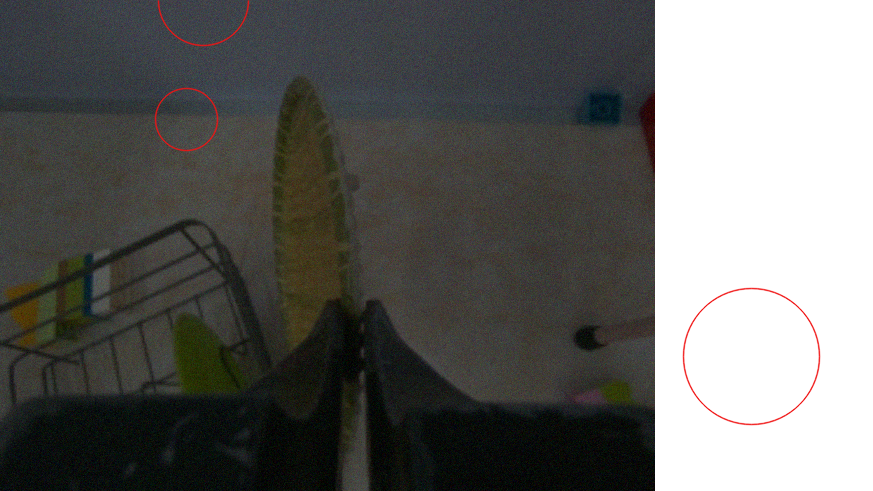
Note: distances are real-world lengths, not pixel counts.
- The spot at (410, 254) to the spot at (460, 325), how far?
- 8.2 cm
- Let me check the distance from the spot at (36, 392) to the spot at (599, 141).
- 61.4 cm
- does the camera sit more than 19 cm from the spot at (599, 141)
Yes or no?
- yes
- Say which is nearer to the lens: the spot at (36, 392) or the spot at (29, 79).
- the spot at (36, 392)
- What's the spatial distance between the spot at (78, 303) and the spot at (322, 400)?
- 45.0 cm
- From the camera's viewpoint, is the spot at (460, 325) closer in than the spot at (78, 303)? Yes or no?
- yes
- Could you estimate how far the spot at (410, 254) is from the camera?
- 42.2 cm
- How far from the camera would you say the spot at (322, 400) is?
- 7.1 cm
